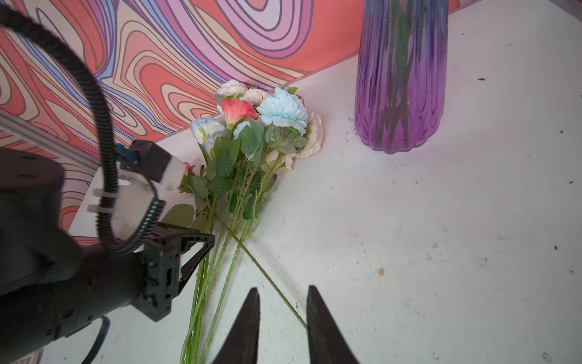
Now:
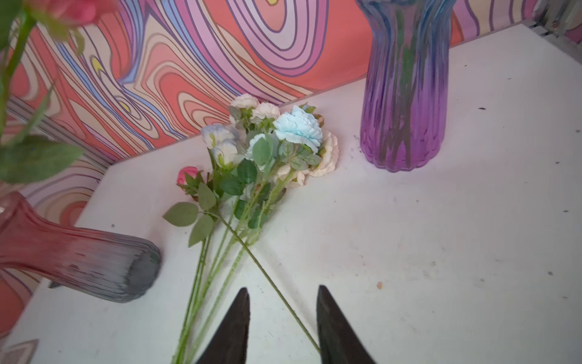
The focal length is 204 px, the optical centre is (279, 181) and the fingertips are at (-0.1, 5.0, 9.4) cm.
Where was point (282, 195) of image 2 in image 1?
[273, 182]
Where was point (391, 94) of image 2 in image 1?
[386, 69]
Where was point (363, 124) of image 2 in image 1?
[358, 104]
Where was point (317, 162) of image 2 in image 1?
[304, 144]
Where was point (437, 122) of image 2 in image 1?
[435, 97]
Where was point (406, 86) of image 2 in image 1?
[403, 59]
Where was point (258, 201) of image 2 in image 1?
[250, 191]
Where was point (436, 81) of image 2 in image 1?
[434, 51]
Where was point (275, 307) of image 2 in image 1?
[276, 300]
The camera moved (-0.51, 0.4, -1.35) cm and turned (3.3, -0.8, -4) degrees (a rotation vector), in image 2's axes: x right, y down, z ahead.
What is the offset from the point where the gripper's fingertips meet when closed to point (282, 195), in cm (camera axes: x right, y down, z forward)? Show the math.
Match in image 1: (273, 182)
Lens distortion: small
Without the rotation = (273, 182) rotated by (-3.3, 0.8, 4) degrees = (275, 193)
Shift in x = 275 − 282 = -7 px, too small to triangulate
Depth by eye ≈ 33.6 cm
Right of the camera = (x − centre x) × depth ÷ focal length = (282 − 279) × 33.6 ÷ 204 = 0.5 cm
Down from the camera = (y − centre y) × depth ÷ focal length = (195 − 181) × 33.6 ÷ 204 = 2.3 cm
Offset = (right, down, depth) − fingertips = (0.5, 2.3, 33.6) − (-0.1, 5.0, 9.4) = (0.6, -2.7, 24.2) cm
Between the fingers? no
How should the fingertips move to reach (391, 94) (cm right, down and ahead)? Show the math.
Match in image 1: (386, 69)
Lens distortion: small
Without the rotation = (386, 69) rotated by (-3.3, 0.8, 4) degrees = (394, 91)
Shift in x = 394 − 391 = 3 px, too small to triangulate
Depth by eye ≈ 23.6 cm
Right of the camera ≈ 13.0 cm
Down from the camera ≈ -9.5 cm
Offset = (right, down, depth) − fingertips = (13.0, -9.5, 23.6) − (-0.1, 5.0, 9.4) = (13.1, -14.5, 14.2) cm
Between the fingers? no
